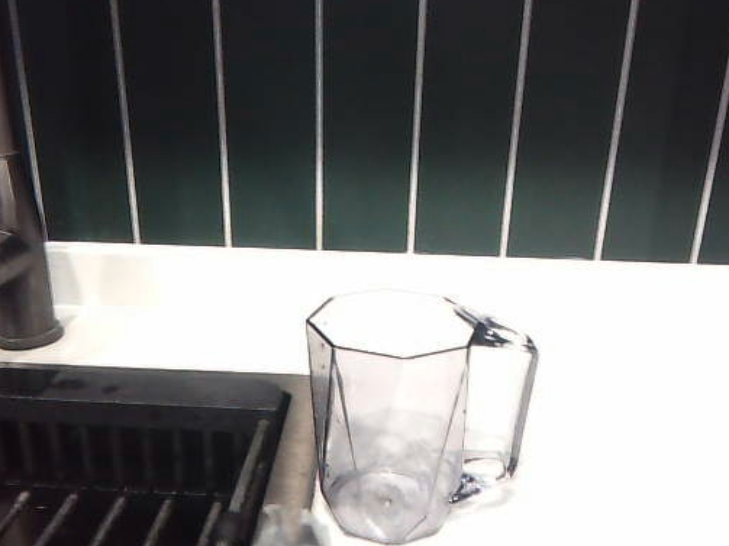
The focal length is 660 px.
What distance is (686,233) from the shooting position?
0.542 meters

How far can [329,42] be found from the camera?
1.653ft

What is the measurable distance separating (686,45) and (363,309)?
1.146 feet

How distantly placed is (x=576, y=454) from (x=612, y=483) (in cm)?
2.9

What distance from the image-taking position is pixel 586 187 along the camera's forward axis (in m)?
0.533

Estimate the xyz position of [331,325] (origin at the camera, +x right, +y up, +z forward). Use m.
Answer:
(-0.016, -0.025, 0.314)

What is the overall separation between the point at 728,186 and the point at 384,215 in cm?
27.2

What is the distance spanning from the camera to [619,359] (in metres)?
0.503

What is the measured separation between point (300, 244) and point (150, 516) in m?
0.241

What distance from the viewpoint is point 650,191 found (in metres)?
0.532

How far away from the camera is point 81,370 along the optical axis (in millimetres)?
445

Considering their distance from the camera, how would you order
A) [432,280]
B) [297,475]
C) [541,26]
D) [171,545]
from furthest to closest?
[432,280]
[541,26]
[171,545]
[297,475]

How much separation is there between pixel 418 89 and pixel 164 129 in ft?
0.669

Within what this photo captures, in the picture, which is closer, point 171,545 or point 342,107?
point 171,545

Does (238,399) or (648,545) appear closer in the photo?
(648,545)

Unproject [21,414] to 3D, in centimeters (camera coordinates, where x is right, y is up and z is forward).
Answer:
(-21.8, -9.0, 41.5)

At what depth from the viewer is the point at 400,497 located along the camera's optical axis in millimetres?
307

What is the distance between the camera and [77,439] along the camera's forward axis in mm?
421

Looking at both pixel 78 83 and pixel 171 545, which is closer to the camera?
pixel 171 545

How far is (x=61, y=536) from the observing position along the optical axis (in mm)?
399

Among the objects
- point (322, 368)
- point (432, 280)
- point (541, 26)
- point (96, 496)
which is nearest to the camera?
point (322, 368)

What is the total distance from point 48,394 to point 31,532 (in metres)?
0.082

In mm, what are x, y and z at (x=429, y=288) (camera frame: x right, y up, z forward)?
(55, -13, 551)
